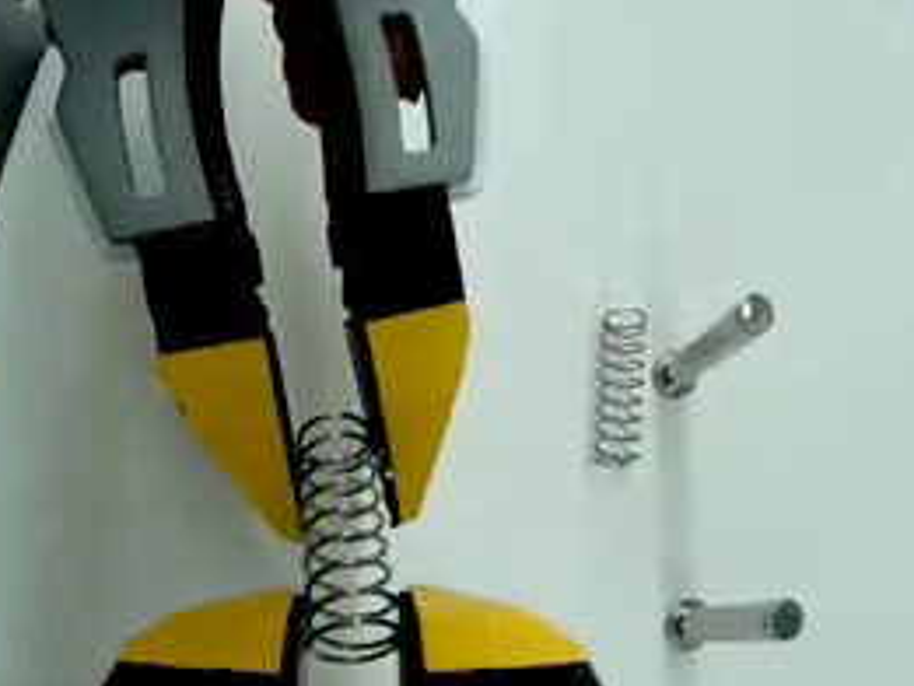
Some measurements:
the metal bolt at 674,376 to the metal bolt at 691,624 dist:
83 millimetres
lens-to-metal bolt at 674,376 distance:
229 millimetres
